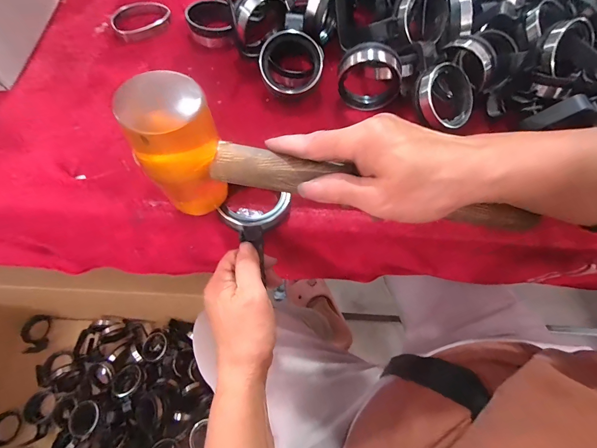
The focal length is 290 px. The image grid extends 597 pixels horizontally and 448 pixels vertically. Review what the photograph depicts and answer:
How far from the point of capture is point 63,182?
0.28 meters

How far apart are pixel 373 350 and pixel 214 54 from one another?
31.29 inches

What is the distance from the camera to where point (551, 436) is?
15.4 cm

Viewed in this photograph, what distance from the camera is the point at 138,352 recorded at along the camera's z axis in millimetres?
802

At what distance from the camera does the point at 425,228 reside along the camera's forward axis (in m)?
0.29

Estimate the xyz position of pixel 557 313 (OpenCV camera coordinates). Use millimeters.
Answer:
(966, 332, 1069)

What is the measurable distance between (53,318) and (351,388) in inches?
35.53

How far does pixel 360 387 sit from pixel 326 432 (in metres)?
0.07

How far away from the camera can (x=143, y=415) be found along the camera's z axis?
736 mm

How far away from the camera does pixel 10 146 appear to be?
0.979ft

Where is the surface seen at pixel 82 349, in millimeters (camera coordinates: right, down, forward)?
(-593, 343, 821)

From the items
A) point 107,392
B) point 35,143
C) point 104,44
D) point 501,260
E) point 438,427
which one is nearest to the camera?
point 438,427

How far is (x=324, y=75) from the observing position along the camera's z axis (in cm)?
36.0

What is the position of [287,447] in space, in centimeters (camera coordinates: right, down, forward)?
(-1.1, 22.8, 30.3)

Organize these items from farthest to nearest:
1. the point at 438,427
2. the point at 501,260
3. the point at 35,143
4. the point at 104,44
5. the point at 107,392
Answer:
the point at 107,392
the point at 104,44
the point at 501,260
the point at 35,143
the point at 438,427

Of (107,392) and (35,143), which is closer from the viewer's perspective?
(35,143)

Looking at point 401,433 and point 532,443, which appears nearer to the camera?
point 532,443

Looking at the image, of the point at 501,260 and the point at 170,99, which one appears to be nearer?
the point at 170,99

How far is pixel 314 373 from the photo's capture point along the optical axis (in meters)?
0.35

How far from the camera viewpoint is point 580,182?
6.27 inches

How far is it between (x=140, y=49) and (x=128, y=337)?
0.77 metres

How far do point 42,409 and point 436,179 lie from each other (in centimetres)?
106.3

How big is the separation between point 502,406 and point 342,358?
23.2 cm
